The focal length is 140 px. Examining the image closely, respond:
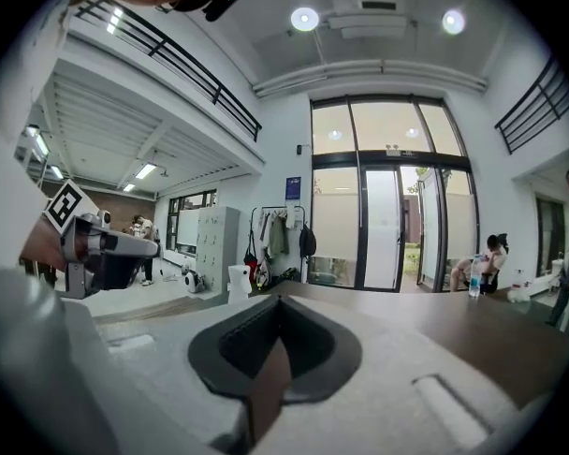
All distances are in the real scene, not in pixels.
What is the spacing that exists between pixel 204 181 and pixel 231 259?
7.650 feet

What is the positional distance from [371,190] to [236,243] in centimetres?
290.7

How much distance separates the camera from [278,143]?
2.779 metres

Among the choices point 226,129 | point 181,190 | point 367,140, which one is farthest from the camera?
point 181,190

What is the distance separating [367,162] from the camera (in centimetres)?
232.6

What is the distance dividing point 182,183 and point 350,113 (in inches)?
200.61

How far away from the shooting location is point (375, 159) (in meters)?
2.245

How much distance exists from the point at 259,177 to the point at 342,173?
5.592 feet

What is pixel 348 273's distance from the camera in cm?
243.7

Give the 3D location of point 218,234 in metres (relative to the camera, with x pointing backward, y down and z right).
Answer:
(-2.660, 0.143, -1.313)

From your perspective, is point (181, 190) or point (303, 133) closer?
point (303, 133)

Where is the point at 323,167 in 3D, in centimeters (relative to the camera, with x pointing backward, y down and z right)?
(-268.8, -122.2, 79.1)

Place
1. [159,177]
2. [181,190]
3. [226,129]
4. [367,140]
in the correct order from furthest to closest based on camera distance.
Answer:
[181,190] → [159,177] → [367,140] → [226,129]

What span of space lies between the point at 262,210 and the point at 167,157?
7.969 feet

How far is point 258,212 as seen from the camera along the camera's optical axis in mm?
2573

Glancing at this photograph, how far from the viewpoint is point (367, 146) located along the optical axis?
234.8 cm

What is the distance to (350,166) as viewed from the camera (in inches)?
98.14

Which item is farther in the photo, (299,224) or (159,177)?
(159,177)

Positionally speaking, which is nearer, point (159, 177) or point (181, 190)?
point (159, 177)

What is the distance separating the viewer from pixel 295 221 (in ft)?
7.763

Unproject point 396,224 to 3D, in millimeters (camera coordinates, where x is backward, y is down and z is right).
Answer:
(-2144, -53, 1984)

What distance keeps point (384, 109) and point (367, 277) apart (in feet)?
11.825

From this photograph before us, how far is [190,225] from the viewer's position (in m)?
4.033
